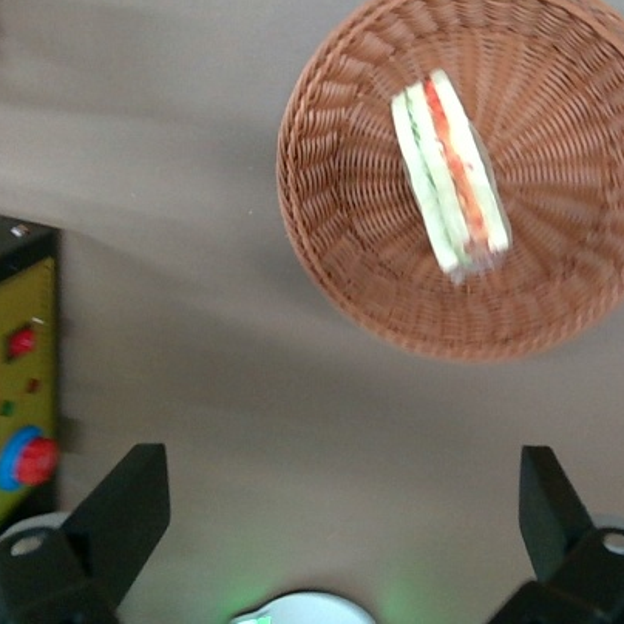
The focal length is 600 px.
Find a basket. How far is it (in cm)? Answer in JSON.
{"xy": [359, 84], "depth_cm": 45.6}
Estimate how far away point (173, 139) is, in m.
0.500
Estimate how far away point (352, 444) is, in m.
0.589
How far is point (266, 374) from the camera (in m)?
0.570
